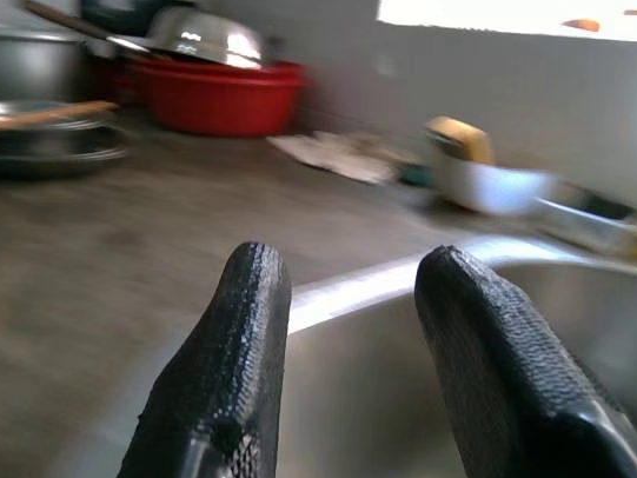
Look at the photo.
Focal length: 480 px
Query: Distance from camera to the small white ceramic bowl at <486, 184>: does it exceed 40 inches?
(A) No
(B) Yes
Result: A
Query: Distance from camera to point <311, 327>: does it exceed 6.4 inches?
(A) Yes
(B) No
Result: A
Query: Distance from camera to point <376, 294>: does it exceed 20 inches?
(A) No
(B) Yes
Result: A
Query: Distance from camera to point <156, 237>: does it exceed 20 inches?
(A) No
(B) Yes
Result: A
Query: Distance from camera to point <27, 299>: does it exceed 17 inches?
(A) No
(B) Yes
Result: A
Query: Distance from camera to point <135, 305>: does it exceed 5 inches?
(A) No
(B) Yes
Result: B
